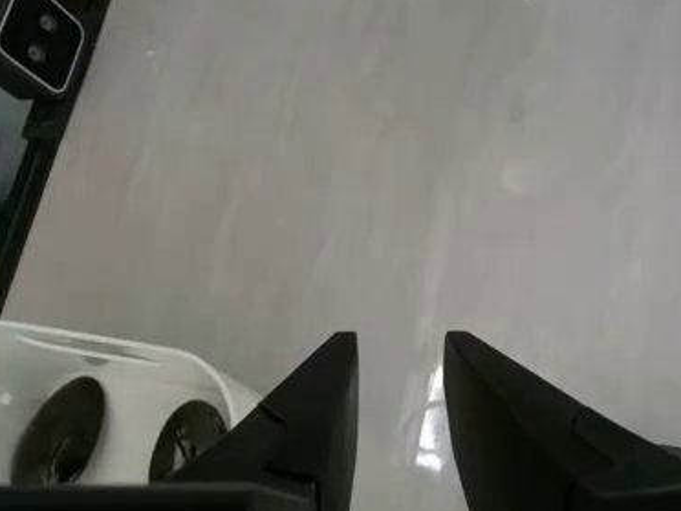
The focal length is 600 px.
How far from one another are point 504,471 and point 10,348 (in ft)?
0.658

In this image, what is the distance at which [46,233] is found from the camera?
301mm

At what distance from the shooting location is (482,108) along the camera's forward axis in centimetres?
25.7

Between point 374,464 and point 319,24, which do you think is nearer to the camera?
point 374,464

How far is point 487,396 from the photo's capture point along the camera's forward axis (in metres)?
0.081

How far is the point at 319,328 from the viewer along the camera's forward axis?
9.66 inches

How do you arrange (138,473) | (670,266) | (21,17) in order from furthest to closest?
(21,17)
(138,473)
(670,266)

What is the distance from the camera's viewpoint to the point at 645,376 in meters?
0.206

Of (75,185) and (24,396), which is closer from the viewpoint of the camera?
(24,396)

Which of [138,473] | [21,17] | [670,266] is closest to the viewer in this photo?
[670,266]

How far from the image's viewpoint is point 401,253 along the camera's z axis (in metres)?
0.246

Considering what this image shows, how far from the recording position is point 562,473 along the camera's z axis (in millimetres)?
60

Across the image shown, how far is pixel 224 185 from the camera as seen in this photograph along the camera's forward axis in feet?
0.922

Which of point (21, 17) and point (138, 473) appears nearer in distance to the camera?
point (138, 473)

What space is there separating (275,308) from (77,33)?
18.6cm

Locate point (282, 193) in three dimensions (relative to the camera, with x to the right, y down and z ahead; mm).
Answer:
(-26, -28, 271)

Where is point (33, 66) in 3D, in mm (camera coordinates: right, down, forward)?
(-149, -92, 295)

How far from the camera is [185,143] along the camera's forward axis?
295 mm

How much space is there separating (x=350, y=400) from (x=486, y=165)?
0.184 meters

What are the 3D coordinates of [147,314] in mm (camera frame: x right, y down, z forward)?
(-86, 26, 270)

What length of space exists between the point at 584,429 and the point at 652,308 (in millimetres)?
167

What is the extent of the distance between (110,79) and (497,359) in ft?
0.971

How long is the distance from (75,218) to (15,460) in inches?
4.55
